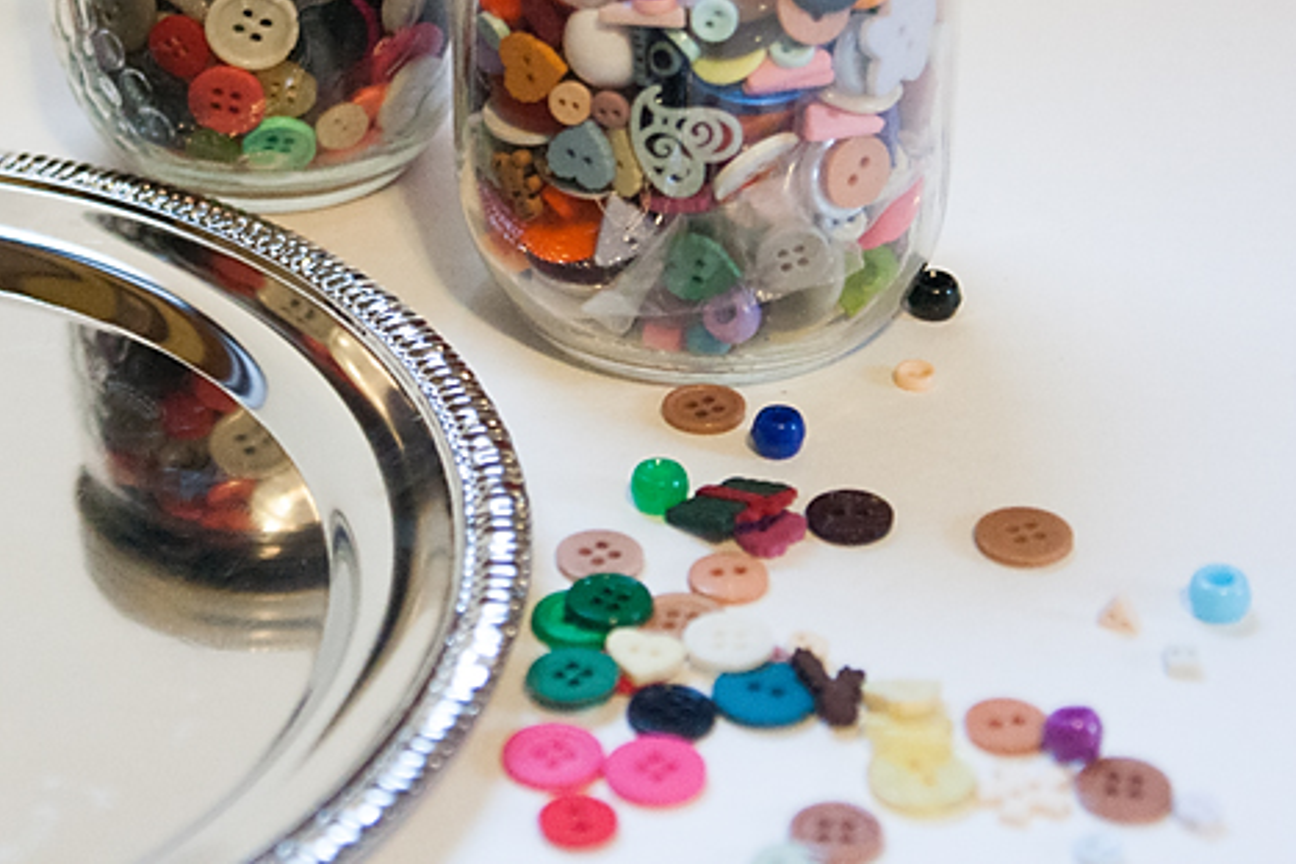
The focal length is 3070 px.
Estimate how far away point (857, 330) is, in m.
0.517
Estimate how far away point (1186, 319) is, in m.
0.528
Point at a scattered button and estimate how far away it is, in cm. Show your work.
Pixel: (762, 696)
Opposite edges: (715, 690), (812, 702)
Span in the image = √((812 − 715)² + (702 − 690)²) = 98 px
Actual span ≈ 1.4 cm
Distance = focal length × actual span / span in the image = 3070 × 1.4 / 98 = 43.9 cm
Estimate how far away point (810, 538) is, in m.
0.479
